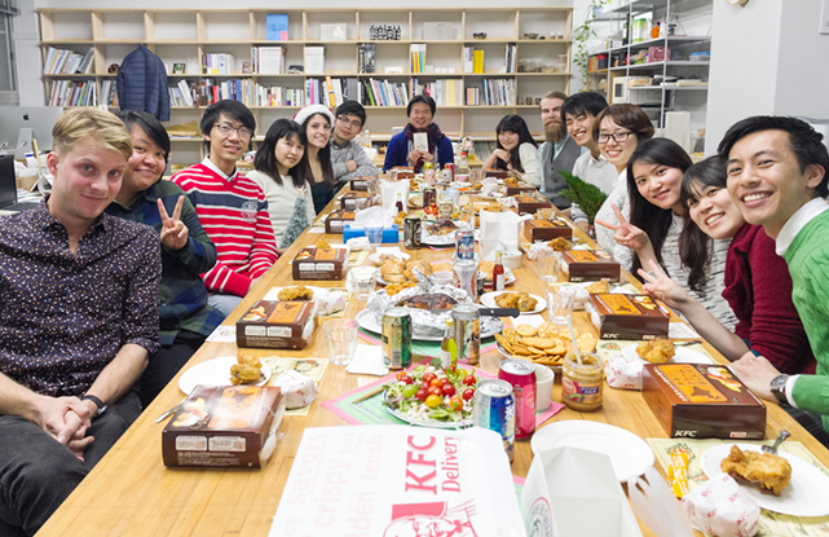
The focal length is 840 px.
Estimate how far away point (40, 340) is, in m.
1.78
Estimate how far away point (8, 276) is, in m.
1.76
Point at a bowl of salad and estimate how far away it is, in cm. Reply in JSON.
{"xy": [432, 396], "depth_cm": 140.2}
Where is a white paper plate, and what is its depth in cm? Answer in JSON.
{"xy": [598, 441], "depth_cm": 133.8}
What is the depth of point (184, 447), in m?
1.27
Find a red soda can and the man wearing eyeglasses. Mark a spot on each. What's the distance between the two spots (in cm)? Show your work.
Red soda can: pixel (521, 394), depth ≈ 132.9 cm
Man wearing eyeglasses: pixel (229, 206), depth ≈ 273.3 cm
Difference across the image ≈ 87.0 cm
Depth difference = 273.3 - 132.9 = 140.4 cm
Distance = √(difference across the image² + depth difference²) = √(87.0² + 140.4²) = 165.2 cm
